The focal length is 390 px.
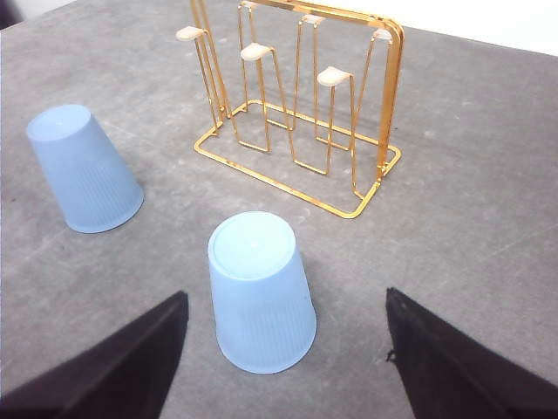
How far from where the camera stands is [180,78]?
61.6cm

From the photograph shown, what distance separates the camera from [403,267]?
35.9 centimetres

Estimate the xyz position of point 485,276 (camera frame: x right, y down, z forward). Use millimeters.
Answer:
(174, 59, 348)

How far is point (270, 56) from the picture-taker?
0.648 m

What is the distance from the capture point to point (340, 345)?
31.3 cm

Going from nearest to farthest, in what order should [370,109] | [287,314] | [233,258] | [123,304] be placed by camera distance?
[233,258], [287,314], [123,304], [370,109]

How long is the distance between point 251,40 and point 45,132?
1.454ft

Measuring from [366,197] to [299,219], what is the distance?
0.075 m

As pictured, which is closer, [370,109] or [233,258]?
[233,258]

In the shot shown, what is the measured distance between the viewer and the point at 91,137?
0.362 metres

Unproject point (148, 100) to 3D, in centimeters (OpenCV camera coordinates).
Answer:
(-20.1, -15.7, 57.6)

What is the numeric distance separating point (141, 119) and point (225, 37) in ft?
0.840

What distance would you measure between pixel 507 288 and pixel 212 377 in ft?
0.838

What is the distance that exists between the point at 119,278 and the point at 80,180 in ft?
0.319

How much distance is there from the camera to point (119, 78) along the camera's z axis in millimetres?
623

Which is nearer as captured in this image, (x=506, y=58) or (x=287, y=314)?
(x=287, y=314)

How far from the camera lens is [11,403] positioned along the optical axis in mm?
67

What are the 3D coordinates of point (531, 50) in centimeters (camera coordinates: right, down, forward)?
(37.9, -24.5, 61.2)

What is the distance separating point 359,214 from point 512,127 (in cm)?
24.2

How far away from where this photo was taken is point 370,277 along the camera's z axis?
0.353 metres

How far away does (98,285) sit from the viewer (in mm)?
363

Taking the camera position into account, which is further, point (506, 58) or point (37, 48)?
point (37, 48)

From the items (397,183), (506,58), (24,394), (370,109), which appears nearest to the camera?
(24,394)
